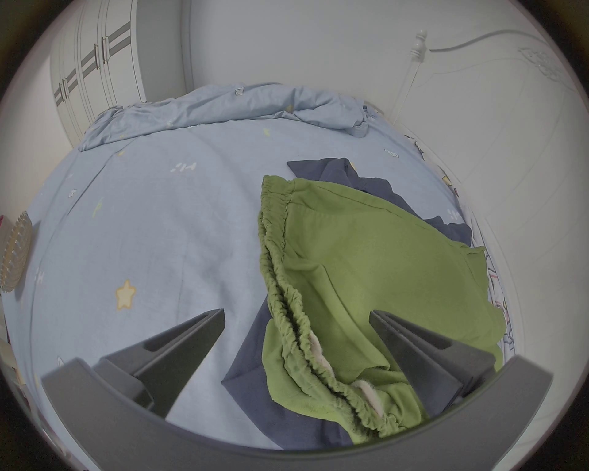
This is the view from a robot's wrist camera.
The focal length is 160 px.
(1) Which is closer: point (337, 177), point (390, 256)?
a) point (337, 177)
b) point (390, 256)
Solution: b
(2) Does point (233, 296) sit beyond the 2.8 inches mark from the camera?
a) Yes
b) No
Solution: a
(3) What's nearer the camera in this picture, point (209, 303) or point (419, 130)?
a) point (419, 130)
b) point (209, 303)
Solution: b
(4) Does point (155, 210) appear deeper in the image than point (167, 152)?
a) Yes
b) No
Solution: b
